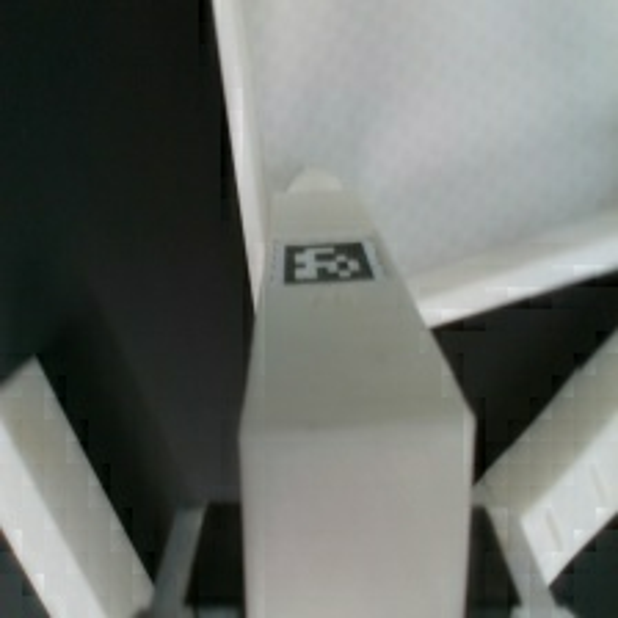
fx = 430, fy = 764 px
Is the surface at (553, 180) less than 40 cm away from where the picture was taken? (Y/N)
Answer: Y.
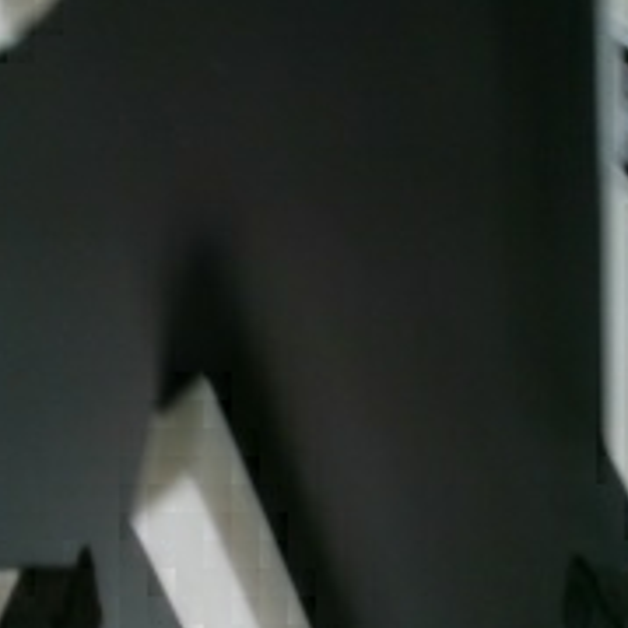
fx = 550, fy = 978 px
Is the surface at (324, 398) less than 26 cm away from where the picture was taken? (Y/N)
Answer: Y.
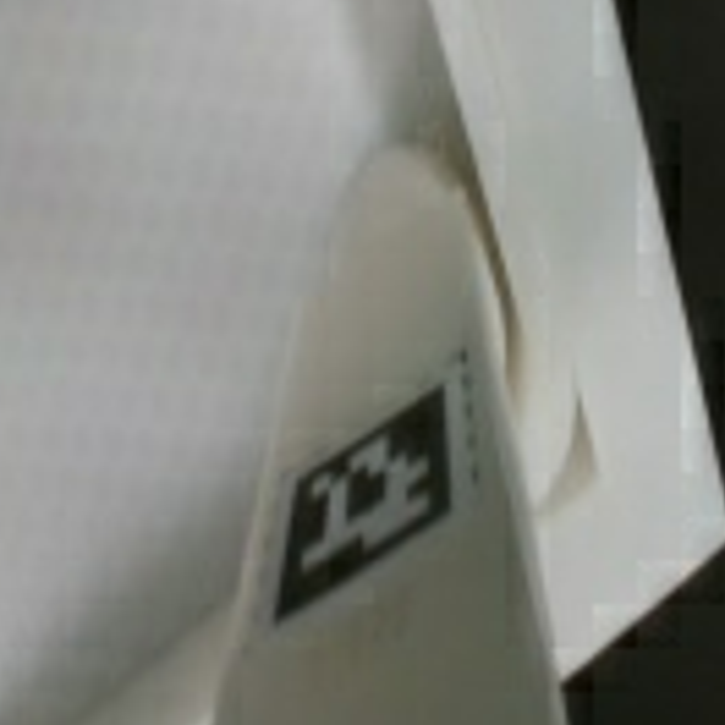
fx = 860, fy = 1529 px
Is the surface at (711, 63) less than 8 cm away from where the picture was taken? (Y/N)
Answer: N.
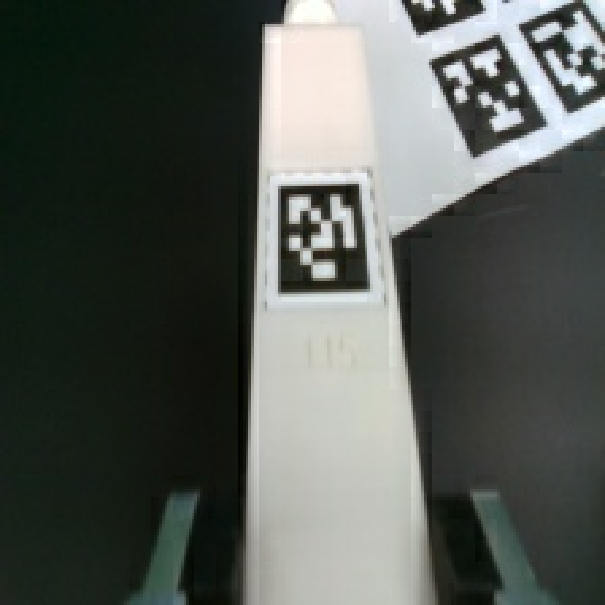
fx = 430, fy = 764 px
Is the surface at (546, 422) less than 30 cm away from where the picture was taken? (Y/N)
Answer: Y.
